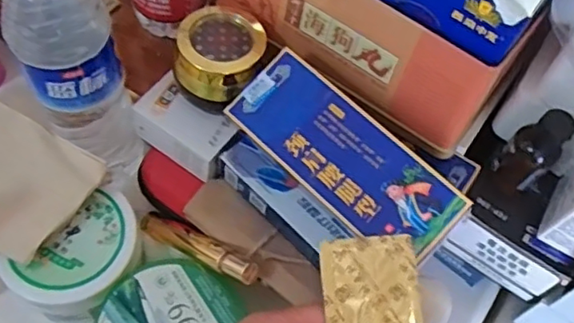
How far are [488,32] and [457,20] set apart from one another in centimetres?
1.8

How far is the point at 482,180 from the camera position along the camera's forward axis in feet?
1.358

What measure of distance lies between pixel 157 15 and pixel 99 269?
20.6 cm

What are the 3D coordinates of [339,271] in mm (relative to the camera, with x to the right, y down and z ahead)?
(28, 58, 314)

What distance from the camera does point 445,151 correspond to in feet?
1.309

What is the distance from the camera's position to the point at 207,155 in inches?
16.20

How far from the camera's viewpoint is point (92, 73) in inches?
14.45

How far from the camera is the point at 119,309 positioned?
386 millimetres

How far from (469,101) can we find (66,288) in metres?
0.287

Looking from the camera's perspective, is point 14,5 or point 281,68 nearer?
point 14,5

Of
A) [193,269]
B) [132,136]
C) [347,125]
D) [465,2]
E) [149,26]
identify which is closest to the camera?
[465,2]

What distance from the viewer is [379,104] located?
1.322 ft

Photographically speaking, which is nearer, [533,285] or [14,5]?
[14,5]

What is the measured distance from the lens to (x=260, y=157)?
41.0cm

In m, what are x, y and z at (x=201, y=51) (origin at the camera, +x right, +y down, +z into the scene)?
(-0.057, -0.073, 0.394)

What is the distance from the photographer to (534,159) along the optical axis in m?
0.379

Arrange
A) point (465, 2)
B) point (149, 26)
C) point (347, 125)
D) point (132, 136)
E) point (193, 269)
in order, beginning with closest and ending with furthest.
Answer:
point (465, 2) → point (347, 125) → point (193, 269) → point (132, 136) → point (149, 26)

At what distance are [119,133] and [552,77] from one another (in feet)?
0.981

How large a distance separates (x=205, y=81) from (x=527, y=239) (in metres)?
0.245

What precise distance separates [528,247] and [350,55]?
17.8cm

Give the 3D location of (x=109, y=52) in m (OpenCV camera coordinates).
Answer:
(-0.112, -0.069, 0.374)

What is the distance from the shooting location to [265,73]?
0.382 metres

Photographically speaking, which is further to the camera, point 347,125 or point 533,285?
point 533,285
